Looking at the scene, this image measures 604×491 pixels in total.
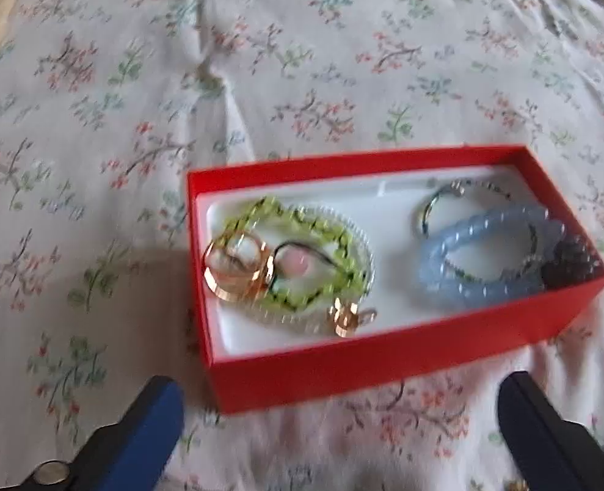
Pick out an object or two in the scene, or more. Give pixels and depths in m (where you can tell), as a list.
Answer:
- red box (398, 364): 0.177 m
- gold rings (236, 267)

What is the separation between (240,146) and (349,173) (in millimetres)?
90

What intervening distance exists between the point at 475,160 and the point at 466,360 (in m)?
0.104

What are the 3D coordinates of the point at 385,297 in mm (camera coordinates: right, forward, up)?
(34, 184, -22)

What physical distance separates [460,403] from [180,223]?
0.556 ft

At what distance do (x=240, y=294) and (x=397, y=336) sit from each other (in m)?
0.062

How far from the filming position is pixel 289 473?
170 mm

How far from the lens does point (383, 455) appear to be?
172 millimetres

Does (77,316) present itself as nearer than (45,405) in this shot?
No

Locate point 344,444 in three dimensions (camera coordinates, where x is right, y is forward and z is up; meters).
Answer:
(0.017, 0.176, -0.084)

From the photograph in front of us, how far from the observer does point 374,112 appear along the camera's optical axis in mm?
301

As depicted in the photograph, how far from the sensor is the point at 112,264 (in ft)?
0.710

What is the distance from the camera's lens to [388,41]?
34.8 cm

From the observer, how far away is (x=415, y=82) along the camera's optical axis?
1.066ft

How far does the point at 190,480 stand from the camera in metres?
0.159

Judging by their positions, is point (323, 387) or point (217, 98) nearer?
point (323, 387)

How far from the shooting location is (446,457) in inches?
6.75

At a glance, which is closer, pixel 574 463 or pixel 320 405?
pixel 574 463
